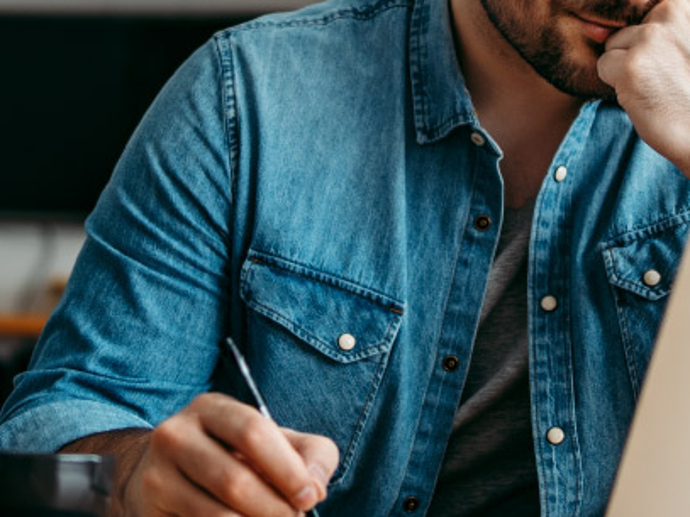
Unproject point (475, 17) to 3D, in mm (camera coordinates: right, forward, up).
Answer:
(103, 1374, 189)

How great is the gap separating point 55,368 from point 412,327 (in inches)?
10.1

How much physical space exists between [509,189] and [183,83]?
0.26m

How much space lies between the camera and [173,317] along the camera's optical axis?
47.6 inches

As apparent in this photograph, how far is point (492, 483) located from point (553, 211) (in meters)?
0.20

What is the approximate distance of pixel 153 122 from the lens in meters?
1.28

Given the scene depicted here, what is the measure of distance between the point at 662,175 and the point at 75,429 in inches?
19.5

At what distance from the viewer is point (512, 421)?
126 cm

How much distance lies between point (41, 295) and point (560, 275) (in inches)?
164

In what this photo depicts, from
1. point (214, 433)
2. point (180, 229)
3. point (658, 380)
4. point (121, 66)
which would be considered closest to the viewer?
point (658, 380)

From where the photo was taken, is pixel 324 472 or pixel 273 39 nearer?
pixel 324 472

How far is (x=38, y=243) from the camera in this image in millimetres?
5350

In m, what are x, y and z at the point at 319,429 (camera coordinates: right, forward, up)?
(-0.02, 1.24, -0.12)

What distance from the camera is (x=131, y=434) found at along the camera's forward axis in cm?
101

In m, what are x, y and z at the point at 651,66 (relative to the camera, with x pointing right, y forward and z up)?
(0.20, 1.15, 0.13)

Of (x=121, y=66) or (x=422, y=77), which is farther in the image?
(x=121, y=66)

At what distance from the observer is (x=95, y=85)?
206 inches

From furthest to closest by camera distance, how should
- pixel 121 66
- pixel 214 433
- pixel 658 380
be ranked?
pixel 121 66 > pixel 214 433 > pixel 658 380

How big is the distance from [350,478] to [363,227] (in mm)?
179

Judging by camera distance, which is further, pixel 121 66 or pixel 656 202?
pixel 121 66

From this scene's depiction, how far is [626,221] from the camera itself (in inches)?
50.2

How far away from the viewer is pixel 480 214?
50.2 inches

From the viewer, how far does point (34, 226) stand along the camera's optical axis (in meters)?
5.36
